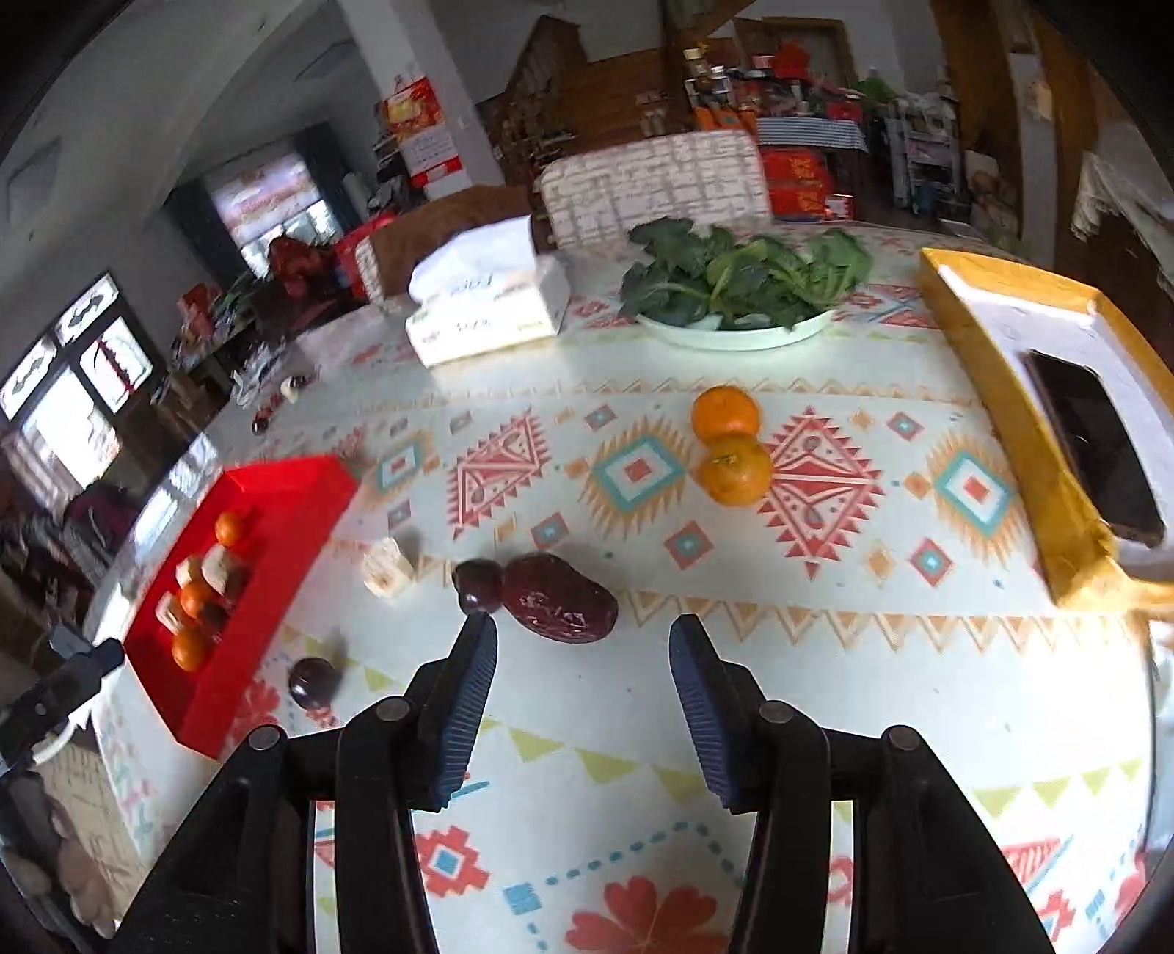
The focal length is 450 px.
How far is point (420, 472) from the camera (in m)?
0.300
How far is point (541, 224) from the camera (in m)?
0.776
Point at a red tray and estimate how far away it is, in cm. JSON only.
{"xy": [307, 505], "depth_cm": 27.1}
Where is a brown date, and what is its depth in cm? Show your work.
Position in the image: (548, 594)
Edges: (535, 632), (577, 571)
Apparent size = √((577 - 535)² + (632 - 571)²) = 74 px
True size ≈ 2.9 cm
Distance from the camera = focal length × true size / apparent size = 450 × 2.9 / 74 = 17.6 cm
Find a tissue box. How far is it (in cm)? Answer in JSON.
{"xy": [450, 326], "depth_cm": 37.1}
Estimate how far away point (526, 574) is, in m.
0.179
